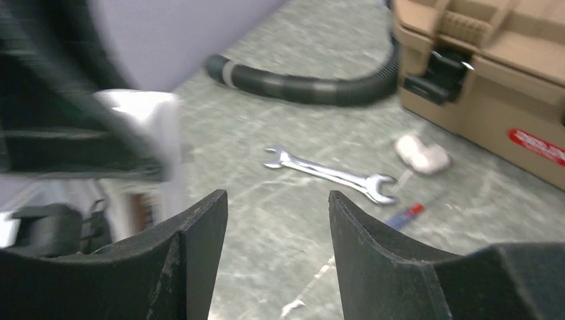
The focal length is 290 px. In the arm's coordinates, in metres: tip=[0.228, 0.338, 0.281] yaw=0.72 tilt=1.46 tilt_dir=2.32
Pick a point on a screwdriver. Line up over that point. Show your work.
Screwdriver: pixel (408, 213)
Going straight down, the gripper lands at: (334, 287)
Error right in the image ≈ 0.108 m
Error up in the image ≈ 0.086 m
Image right, in the arm's axes = (cos(yaw), sin(yaw)) = (cos(0.72), sin(0.72)) = (0.752, 0.659)
Image up, in the arm's axes = (-sin(yaw), cos(yaw)) = (-0.659, 0.752)
Move = error right × image right + error up × image up = 0.108 × (0.752, 0.659) + 0.086 × (-0.659, 0.752) = (0.025, 0.136) m
Goal = tip + move = (0.228, 0.338) + (0.025, 0.136) = (0.253, 0.474) m
Distance to move = √(0.025² + 0.136²) = 0.138 m
Lined up to begin with (within 0.02 m)? 0.138 ≥ 0.02, so no
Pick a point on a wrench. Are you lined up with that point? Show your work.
Wrench: pixel (368, 185)
Going straight down, the gripper lands at: (334, 287)
Error right in the image ≈ 0.062 m
Error up in the image ≈ 0.134 m
Image right, in the arm's axes = (cos(yaw), sin(yaw)) = (cos(0.72), sin(0.72)) = (0.752, 0.659)
Image up, in the arm's axes = (-sin(yaw), cos(yaw)) = (-0.659, 0.752)
Move = error right × image right + error up × image up = 0.062 × (0.752, 0.659) + 0.134 × (-0.659, 0.752) = (-0.042, 0.142) m
Goal = tip + move = (0.228, 0.338) + (-0.042, 0.142) = (0.186, 0.480) m
Distance to move = √((-0.042)² + 0.142²) = 0.148 m
Lined up (within 0.02 m)? 0.148 ≥ 0.02, so no
